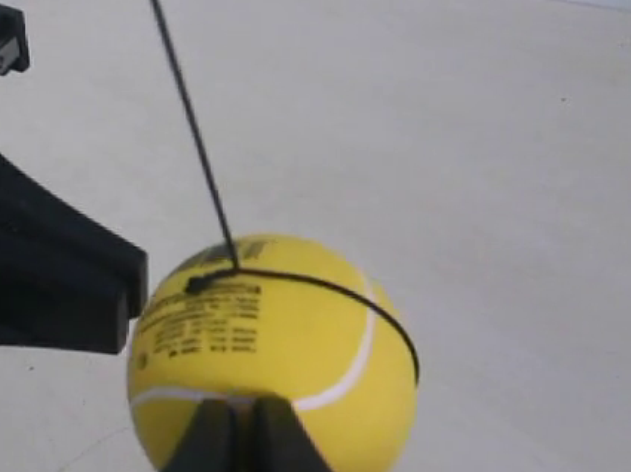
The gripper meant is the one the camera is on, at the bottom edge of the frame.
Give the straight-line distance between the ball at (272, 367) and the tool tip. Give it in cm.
It measures 1.6 cm.

